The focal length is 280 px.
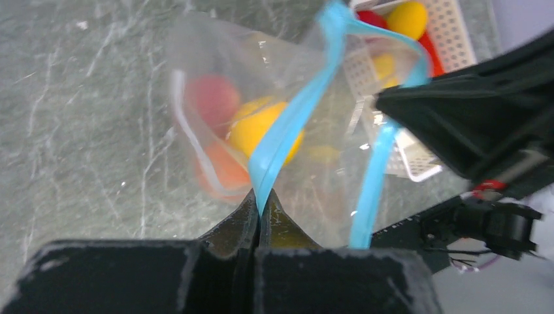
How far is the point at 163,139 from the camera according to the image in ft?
1.329

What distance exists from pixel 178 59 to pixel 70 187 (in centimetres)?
22.7

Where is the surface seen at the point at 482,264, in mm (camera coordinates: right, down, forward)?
(433, 222, 585)

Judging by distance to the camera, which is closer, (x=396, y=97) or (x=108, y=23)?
(x=396, y=97)

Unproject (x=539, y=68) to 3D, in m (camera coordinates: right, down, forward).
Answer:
(0.124, -0.043, 0.132)

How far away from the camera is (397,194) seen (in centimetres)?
52.6

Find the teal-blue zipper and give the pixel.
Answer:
[288,125]

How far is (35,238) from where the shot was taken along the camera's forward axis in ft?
1.170

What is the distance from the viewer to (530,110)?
14.2 centimetres

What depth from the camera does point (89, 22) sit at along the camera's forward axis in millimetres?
379

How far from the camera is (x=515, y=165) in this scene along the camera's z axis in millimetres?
149

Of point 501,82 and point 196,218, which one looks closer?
point 501,82

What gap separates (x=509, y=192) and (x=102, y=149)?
0.432 m

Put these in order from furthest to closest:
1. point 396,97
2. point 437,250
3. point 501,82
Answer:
point 437,250
point 396,97
point 501,82

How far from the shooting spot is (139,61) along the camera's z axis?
39.7cm

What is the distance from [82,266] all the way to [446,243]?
64.5cm

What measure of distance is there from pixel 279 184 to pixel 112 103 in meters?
0.268

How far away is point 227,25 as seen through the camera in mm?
435
